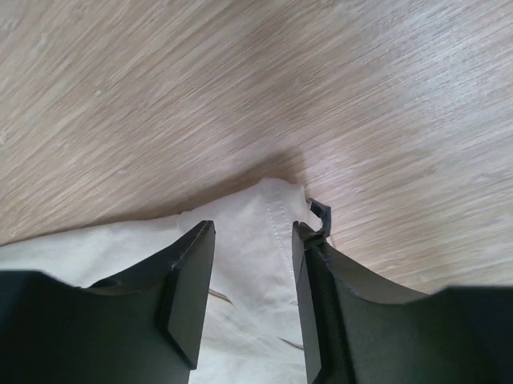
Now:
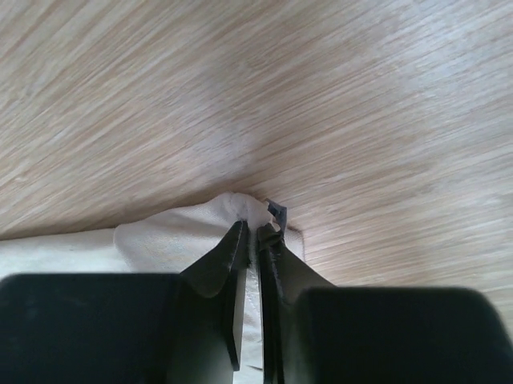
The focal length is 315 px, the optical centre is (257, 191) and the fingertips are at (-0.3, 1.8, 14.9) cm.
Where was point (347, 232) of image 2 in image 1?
[371, 210]
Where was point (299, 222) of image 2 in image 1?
[332, 202]
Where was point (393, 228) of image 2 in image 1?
[407, 205]
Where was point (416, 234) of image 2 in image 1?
[427, 211]
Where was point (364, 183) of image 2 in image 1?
[383, 167]
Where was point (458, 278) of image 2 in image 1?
[466, 251]
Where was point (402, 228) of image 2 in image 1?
[415, 205]
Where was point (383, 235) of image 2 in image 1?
[400, 212]
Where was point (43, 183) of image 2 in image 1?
[139, 174]
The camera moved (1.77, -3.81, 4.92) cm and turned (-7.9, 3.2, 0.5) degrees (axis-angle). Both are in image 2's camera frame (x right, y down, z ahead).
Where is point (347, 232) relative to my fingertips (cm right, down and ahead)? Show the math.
In image 1: (371, 210)
Lens distortion: small
Without the rotation = (371, 210) rotated by (7.9, -3.2, -0.5) degrees = (352, 166)
Shift in y = 166 - 232 = -66 px
Pixels from centre = 166 - 191 = -25 px
Depth = (focal length * move down - pixels from centre * move ahead) / shift = (315 * (-3.81) - (-25) * 4.92) / (-66) = (-1200.15 - (-123)) / (-66) = -1077.15 / (-66) = 16.3 cm
Right of the camera = (x - centre x) * depth / focal length = (347 - 257) * 16.3 / 315 = 4.7 cm
Down from the camera = (y - centre y) * depth / focal length = (232 - 191) * 16.3 / 315 = 2.1 cm
Offset = (right, down, depth) - fingertips = (4.7, 2.1, 16.3) - (-0.3, 1.8, 14.9) = (5.0, 0.3, 1.4) cm
Between the fingers? maybe
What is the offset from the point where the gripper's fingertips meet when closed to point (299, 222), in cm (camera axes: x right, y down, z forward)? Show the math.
In image 1: (332, 202)
Lens distortion: small
Without the rotation = (332, 202) rotated by (7.9, -3.2, -0.5) degrees = (314, 158)
Shift in y = 158 - 222 = -64 px
Pixels from centre = 158 - 191 = -33 px
Depth = (focal length * move down - pixels from centre * move ahead) / shift = (315 * (-3.81) - (-33) * 4.92) / (-64) = (-1200.15 - (-162.36)) / (-64) = -1037.79 / (-64) = 16.2 cm
Right of the camera = (x - centre x) * depth / focal length = (299 - 257) * 16.2 / 315 = 2.2 cm
Down from the camera = (y - centre y) * depth / focal length = (222 - 191) * 16.2 / 315 = 1.6 cm
Offset = (right, down, depth) - fingertips = (2.2, 1.6, 16.2) - (-0.3, 1.8, 14.9) = (2.5, -0.2, 1.3) cm
Between the fingers? maybe
